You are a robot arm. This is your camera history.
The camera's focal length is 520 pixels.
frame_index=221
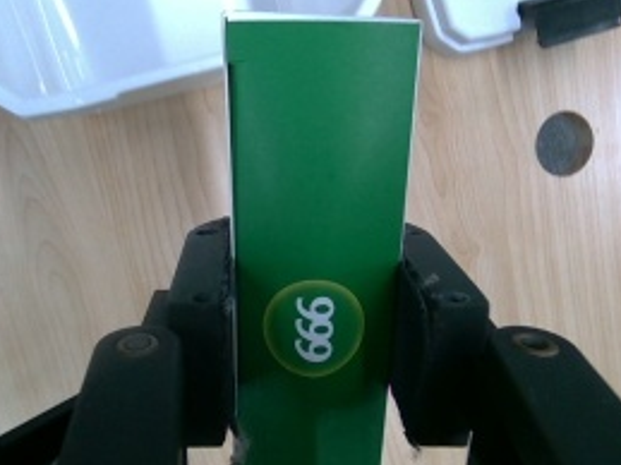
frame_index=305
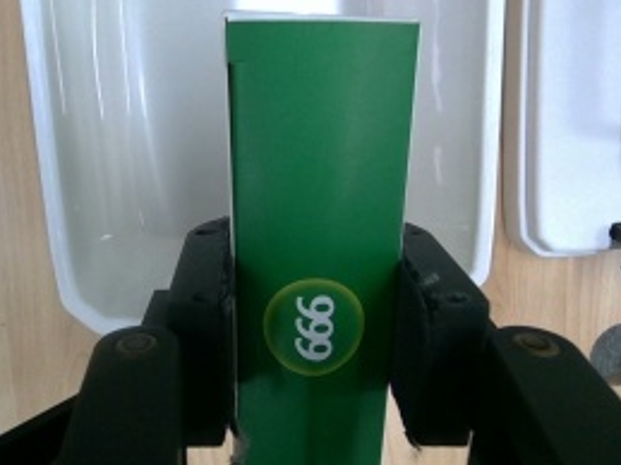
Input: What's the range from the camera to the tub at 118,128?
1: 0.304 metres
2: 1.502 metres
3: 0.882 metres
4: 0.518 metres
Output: 1
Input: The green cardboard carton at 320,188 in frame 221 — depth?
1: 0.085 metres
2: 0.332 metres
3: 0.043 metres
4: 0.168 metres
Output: 1
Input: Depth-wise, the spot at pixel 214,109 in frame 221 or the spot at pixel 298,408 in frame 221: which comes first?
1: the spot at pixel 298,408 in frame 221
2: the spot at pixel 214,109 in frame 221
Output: 1
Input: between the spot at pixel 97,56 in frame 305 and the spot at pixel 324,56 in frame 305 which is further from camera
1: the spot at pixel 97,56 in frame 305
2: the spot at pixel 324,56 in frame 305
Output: 1
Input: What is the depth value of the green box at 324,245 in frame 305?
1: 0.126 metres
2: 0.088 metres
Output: 2
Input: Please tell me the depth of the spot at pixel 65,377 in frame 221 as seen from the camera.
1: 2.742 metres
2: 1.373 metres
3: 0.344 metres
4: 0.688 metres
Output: 3
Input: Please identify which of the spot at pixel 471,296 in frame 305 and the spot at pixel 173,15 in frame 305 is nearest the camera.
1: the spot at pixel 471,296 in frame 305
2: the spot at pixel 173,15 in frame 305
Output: 1
